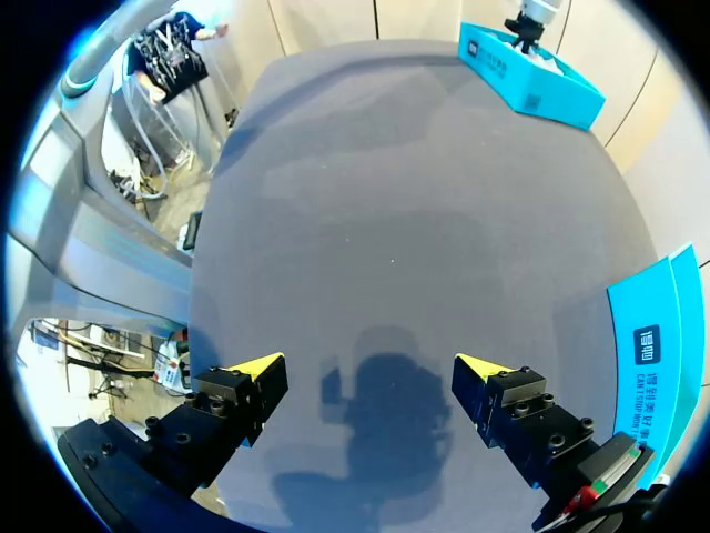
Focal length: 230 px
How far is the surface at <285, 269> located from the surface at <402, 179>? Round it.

Approximately 20cm

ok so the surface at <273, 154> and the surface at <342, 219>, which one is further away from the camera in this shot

The surface at <273, 154>

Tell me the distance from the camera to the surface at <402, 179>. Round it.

Approximately 30cm

